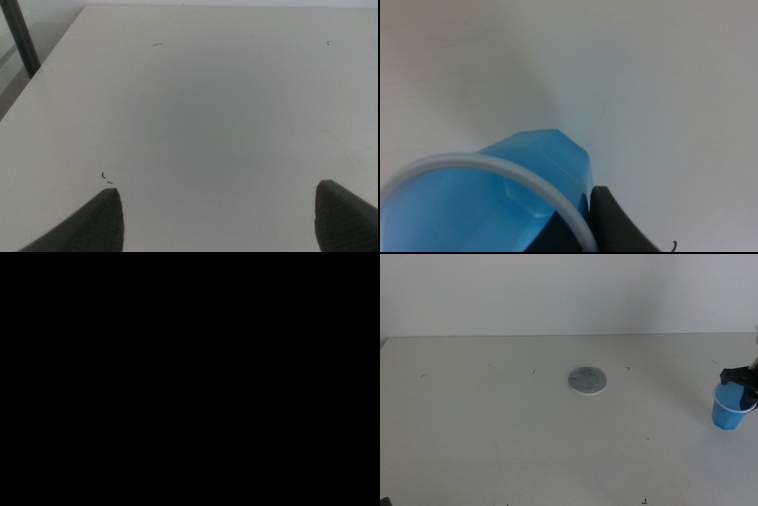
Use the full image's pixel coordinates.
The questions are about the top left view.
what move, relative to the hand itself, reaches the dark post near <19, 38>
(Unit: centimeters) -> Head 23.1 centimetres to the left, 2.8 centimetres up and 29.3 centimetres forward.
